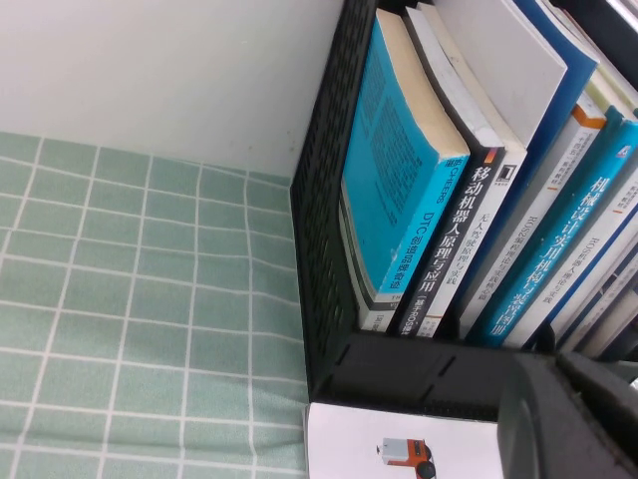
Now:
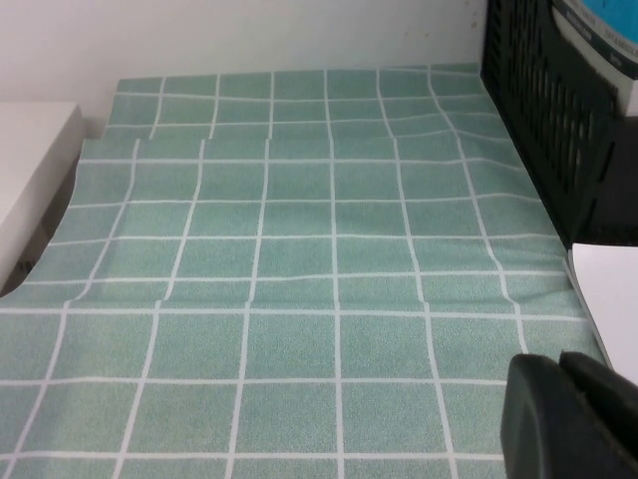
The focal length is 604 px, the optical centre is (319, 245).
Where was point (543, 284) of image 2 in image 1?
[282, 436]
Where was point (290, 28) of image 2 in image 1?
[122, 113]
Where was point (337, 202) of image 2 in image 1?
[130, 320]
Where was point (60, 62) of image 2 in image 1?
out of view
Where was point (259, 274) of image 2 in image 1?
[39, 400]
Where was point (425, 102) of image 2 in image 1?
[236, 211]
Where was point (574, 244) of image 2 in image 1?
[313, 403]
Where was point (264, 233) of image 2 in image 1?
[52, 349]
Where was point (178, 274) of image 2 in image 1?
out of view
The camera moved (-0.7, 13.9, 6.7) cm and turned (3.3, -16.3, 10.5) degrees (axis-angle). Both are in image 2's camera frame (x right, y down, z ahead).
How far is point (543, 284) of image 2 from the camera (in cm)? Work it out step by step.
Same point in image 1: (282, 436)
Lens distortion: small
With the camera's turn undone = (282, 436) rotated by (-3.3, 16.3, -10.5) degrees = (498, 469)
Disparity in y = 469 - 284 = 185 px
Pixels from centre = 469 - 245 = 224 px
Depth = (focal length * move down - pixels from centre * move ahead) / disparity = (604 * 13.9 - 224 * 6.7) / 185 = (8395.6 - 1500.8) / 185 = 6894.8 / 185 = 37.3 cm
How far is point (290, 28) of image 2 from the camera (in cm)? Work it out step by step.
Same point in image 1: (122, 113)
Lens distortion: small
With the camera's turn undone = (122, 113) rotated by (-3.3, 16.3, -10.5) degrees = (284, 175)
Disparity in y = 175 - 28 = 147 px
Pixels from centre = 175 - 245 = -70 px
Depth = (focal length * move down - pixels from centre * move ahead) / disparity = (604 * 13.9 - (-70) * 6.7) / 147 = (8395.6 - (-469)) / 147 = 8864.6 / 147 = 60.3 cm
